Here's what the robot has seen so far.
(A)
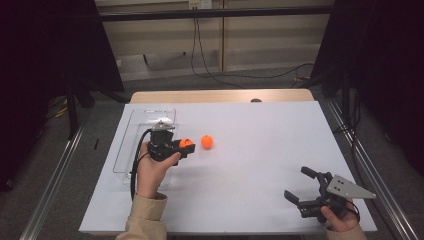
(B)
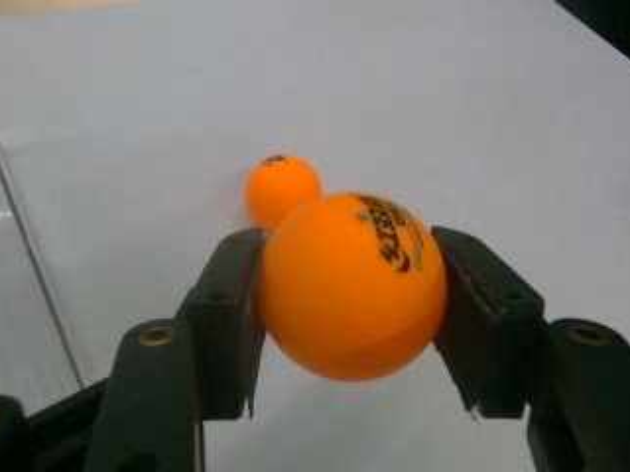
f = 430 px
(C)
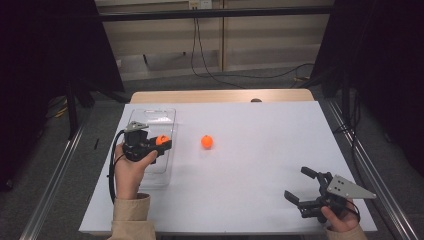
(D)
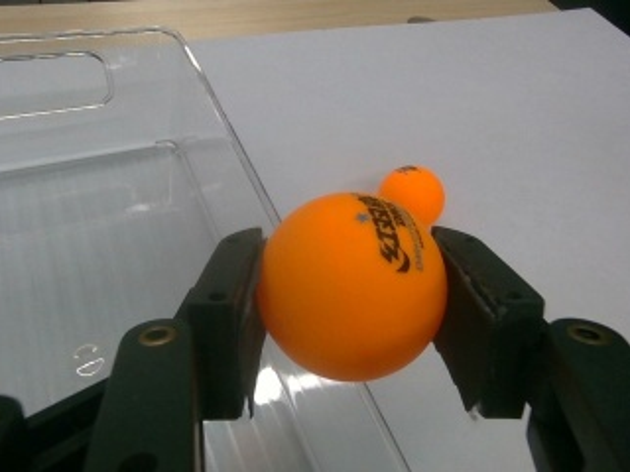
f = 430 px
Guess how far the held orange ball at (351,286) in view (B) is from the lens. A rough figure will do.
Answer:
7 cm
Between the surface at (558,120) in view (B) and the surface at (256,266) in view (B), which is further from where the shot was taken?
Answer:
The surface at (558,120) in view (B)
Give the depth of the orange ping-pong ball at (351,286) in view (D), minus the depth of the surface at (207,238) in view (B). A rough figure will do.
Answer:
-15 cm
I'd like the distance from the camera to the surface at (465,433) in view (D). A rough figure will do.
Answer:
21 cm
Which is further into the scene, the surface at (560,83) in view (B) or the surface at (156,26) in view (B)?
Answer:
The surface at (560,83) in view (B)
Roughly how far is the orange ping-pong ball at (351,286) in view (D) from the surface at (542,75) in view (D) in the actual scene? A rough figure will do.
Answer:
46 cm
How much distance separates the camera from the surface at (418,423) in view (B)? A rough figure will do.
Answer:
20 cm
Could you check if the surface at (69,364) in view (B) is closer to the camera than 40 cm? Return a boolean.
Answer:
True
